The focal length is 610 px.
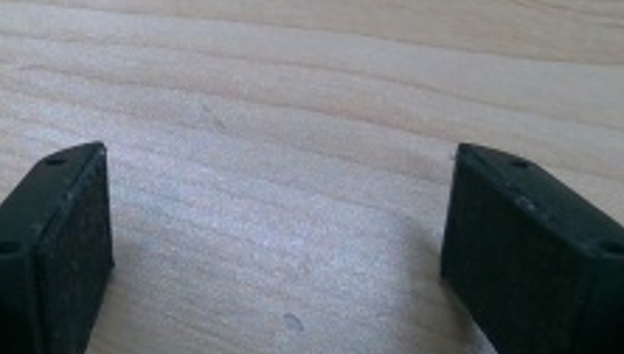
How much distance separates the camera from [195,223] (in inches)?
4.43

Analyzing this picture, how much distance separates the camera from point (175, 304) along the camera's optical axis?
10.5 centimetres

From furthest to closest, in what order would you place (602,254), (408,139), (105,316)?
(408,139), (105,316), (602,254)

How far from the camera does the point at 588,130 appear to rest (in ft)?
0.438

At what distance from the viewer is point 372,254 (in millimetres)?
114

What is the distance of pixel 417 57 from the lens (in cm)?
13.7

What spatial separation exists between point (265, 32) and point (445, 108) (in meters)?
0.042

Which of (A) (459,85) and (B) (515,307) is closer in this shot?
(B) (515,307)

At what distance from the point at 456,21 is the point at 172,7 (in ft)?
0.212

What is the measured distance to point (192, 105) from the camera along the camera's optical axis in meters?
0.125

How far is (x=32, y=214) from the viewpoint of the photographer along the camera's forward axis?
0.068 m

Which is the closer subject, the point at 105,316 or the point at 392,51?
the point at 105,316

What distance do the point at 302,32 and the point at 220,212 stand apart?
1.87 inches

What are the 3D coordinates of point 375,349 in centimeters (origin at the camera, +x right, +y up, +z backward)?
(1.0, -2.9, -10.6)

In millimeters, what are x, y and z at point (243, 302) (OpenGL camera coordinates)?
(-12, -22, -107)

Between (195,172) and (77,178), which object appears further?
(195,172)

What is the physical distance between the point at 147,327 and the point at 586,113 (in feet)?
0.325

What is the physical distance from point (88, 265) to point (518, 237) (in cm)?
5.6

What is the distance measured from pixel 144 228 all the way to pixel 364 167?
4.4cm

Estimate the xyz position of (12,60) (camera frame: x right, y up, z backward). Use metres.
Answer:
(-0.064, 0.025, -0.124)

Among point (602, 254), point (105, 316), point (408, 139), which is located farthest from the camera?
point (408, 139)

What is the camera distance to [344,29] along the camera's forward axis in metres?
0.139

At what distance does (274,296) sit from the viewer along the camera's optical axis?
0.354ft
